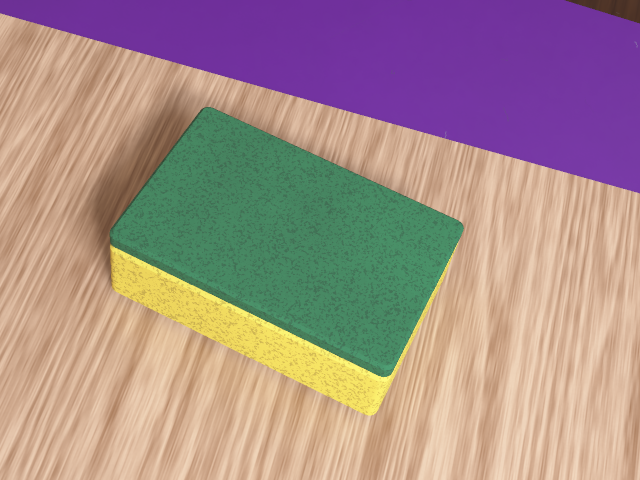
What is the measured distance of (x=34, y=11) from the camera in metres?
0.41

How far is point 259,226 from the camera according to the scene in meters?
0.33

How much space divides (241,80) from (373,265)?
11.2cm

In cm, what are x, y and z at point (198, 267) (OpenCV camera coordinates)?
(-3.5, 0.8, 32.1)

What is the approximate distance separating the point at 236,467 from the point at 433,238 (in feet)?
0.29

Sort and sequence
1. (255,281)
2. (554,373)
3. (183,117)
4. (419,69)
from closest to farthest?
(255,281), (554,373), (183,117), (419,69)

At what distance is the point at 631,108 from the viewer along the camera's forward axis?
42.7cm

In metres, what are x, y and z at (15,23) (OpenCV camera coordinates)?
(-0.111, -0.079, 0.408)

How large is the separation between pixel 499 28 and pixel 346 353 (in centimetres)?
18.4

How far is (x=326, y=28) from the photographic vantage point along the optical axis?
430 mm

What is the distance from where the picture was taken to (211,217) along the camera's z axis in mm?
332

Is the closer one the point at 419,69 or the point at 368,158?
the point at 368,158

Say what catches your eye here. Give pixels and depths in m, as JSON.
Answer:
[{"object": "sponge", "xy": [283, 257], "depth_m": 0.327}]

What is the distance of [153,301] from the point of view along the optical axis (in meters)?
0.34

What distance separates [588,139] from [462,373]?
0.12m

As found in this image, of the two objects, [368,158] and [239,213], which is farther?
[368,158]

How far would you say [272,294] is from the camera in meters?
0.32

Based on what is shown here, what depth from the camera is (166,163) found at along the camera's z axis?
34.1 centimetres
